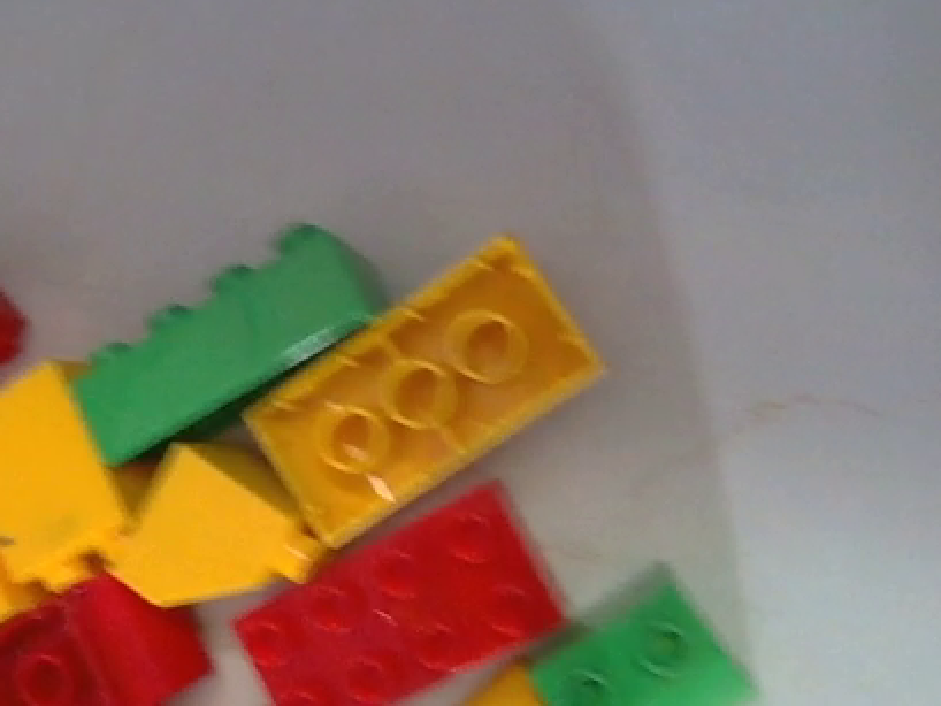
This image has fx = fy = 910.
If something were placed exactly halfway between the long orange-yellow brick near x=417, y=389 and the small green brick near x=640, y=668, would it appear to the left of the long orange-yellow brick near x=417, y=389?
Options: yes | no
no
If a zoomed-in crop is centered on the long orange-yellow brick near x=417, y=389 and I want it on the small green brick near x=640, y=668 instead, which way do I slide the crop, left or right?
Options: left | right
right
